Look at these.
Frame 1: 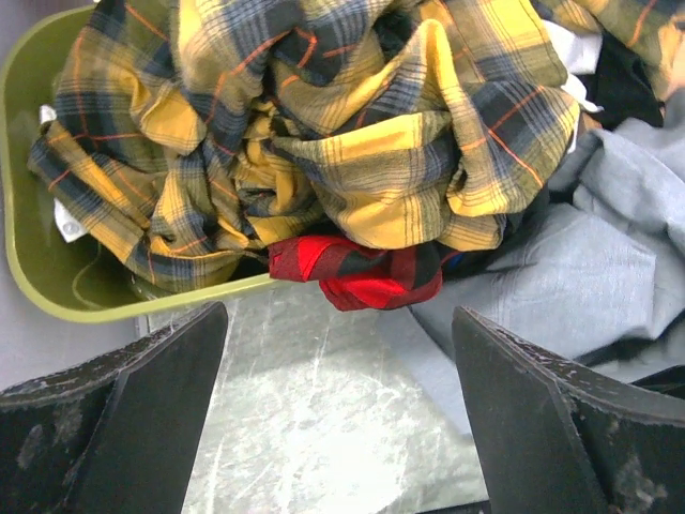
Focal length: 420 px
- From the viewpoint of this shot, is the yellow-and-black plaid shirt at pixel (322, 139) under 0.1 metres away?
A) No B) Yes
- A)
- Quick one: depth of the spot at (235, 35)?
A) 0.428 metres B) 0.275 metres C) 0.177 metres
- C)
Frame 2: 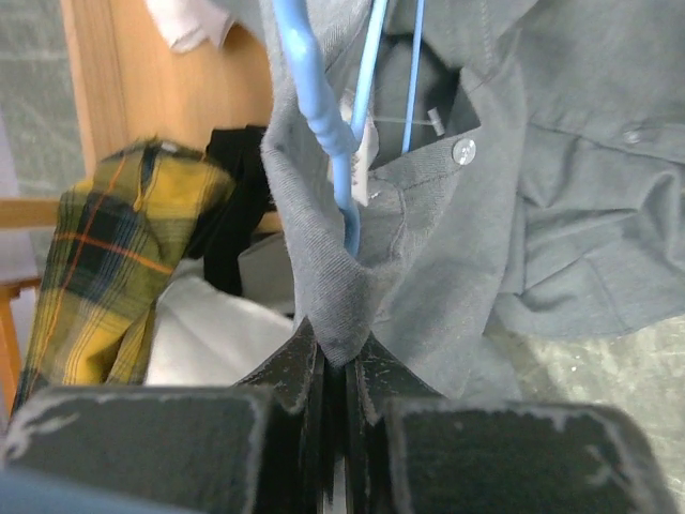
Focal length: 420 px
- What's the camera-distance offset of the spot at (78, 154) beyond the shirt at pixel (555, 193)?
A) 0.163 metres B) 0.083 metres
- A)
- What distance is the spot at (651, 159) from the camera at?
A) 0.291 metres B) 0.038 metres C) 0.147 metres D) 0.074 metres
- A)
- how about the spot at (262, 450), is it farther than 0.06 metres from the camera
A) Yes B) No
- B)
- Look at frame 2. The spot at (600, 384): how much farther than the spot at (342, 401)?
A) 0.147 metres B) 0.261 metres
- B)
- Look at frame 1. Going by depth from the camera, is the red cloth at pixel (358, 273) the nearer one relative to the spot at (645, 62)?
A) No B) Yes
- B)
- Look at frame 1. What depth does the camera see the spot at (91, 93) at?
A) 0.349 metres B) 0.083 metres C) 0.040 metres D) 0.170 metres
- A)
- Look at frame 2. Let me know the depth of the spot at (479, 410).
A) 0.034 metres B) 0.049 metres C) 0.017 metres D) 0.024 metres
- A)
